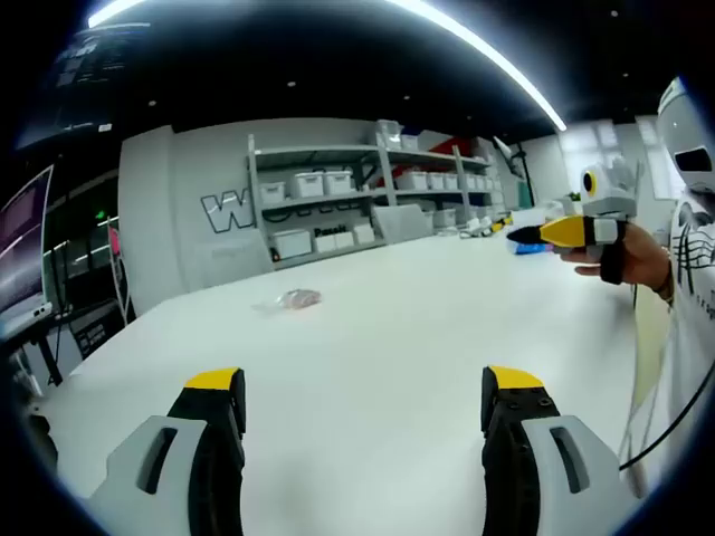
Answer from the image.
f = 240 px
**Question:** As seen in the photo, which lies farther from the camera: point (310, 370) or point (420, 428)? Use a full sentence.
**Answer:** Of point (310, 370) and point (420, 428), the one farther from the camera is point (310, 370).

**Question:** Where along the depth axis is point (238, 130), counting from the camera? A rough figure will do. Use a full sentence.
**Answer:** Along the camera's viewing axis, point (238, 130) is 102in out.

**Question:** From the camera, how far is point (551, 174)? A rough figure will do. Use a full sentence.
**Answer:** The distance from the camera to point (551, 174) is 148in.

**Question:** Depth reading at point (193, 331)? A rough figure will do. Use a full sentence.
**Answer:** From where the picture was taken, point (193, 331) is about 15in away.

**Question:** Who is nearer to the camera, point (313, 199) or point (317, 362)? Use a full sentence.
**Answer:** Of the two, point (313, 199) and point (317, 362), the one nearest the camera is point (317, 362).

